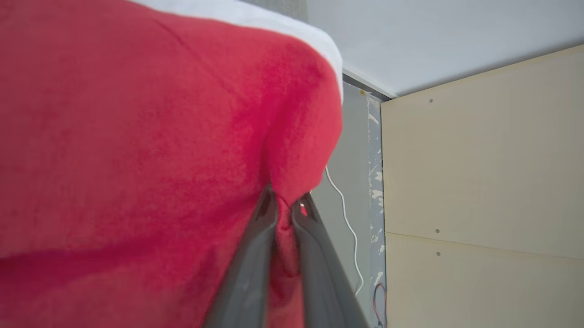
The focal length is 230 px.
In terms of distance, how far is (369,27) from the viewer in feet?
1.799

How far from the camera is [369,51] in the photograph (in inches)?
24.94

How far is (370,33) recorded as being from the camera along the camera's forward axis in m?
0.567

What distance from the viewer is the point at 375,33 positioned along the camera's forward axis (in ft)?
1.862
